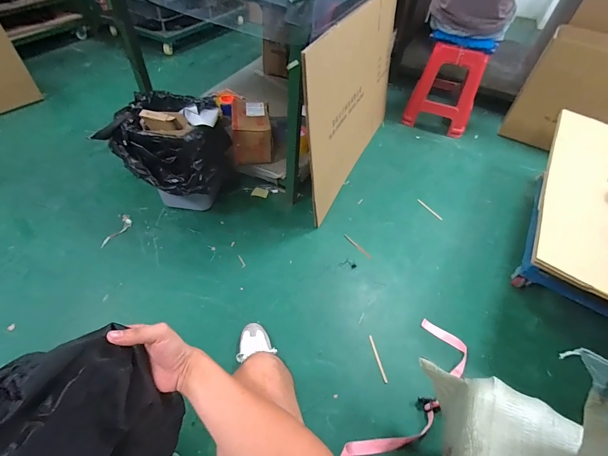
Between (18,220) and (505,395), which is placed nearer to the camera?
(505,395)

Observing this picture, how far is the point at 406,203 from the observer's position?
1.49 m

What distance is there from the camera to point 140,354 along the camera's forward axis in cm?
42.3

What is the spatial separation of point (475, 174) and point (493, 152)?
0.871 ft

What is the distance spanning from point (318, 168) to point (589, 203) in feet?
3.10

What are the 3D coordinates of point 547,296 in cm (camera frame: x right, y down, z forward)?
(88.6, 25.0, 114.3)

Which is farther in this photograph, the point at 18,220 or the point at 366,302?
the point at 18,220

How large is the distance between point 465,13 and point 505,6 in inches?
6.54

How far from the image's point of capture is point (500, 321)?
43.97 inches

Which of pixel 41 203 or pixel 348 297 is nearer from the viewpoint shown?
pixel 348 297

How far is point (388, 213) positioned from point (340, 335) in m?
0.64

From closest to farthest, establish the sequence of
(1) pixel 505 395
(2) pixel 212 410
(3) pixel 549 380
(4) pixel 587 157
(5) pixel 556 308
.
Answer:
1. (2) pixel 212 410
2. (1) pixel 505 395
3. (3) pixel 549 380
4. (5) pixel 556 308
5. (4) pixel 587 157

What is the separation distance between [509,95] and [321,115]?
163.1cm

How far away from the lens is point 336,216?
139.2 cm

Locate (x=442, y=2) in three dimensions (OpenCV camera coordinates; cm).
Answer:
(66.2, -107.6, 149.5)

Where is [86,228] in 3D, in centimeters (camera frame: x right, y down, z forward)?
(-86.1, 0.3, 123.9)

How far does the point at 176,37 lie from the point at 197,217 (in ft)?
5.27

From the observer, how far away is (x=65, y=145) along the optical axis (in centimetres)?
148.1

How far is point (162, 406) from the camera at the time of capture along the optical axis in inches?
18.56

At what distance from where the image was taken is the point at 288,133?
1169mm

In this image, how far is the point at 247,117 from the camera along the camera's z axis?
1241 mm

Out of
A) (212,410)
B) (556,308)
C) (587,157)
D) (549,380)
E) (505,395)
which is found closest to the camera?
(212,410)

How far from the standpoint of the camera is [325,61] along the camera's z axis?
39.25 inches
